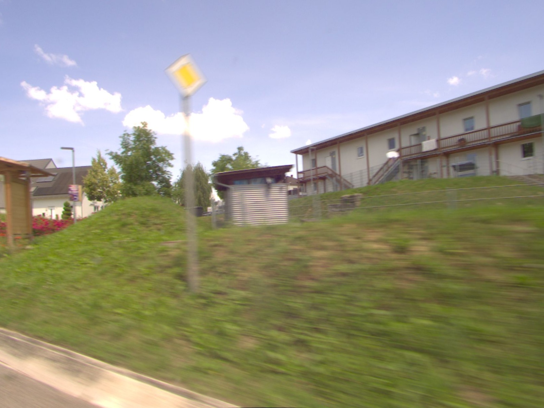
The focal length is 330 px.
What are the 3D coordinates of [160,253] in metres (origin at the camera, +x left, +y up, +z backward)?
(2.02, -0.86, -6.02)

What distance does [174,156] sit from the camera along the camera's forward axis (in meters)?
26.6

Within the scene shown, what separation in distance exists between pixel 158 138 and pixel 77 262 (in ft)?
67.1

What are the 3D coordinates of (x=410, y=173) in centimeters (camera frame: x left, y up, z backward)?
(-1296, 271, -3164)

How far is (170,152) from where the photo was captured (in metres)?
27.8

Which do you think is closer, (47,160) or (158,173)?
(158,173)

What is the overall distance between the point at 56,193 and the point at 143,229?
161ft

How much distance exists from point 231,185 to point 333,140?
1051 inches

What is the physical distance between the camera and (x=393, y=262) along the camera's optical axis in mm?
3578

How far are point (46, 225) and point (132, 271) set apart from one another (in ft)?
40.4

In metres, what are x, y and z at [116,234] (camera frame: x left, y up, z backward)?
(3.70, -0.70, -7.85)

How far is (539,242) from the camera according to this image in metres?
3.29

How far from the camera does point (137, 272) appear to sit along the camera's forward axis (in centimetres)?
558

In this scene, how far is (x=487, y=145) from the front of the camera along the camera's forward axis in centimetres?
2570

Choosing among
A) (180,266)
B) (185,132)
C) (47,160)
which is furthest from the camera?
(47,160)

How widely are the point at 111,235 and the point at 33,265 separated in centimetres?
162

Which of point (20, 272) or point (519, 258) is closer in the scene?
point (519, 258)

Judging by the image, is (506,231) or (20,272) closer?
(506,231)

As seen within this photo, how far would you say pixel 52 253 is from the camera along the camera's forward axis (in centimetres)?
719

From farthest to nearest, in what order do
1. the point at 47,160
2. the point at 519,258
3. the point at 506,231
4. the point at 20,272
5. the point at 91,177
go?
the point at 47,160 > the point at 91,177 > the point at 20,272 > the point at 506,231 > the point at 519,258

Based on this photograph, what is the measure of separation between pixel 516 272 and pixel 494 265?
0.18m

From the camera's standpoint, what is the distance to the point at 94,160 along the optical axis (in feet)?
127

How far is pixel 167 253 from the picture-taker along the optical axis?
5.87 m
